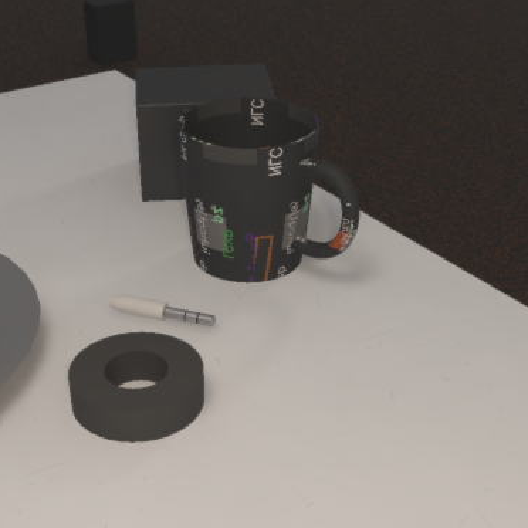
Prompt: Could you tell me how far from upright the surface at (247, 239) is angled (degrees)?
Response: Approximately 5°.

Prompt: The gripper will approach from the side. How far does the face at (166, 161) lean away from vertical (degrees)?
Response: Approximately 0°.

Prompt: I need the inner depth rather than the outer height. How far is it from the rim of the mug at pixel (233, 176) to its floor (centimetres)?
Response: Approximately 8.6 centimetres.

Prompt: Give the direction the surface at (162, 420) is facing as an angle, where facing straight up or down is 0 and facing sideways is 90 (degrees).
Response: Approximately 90°.

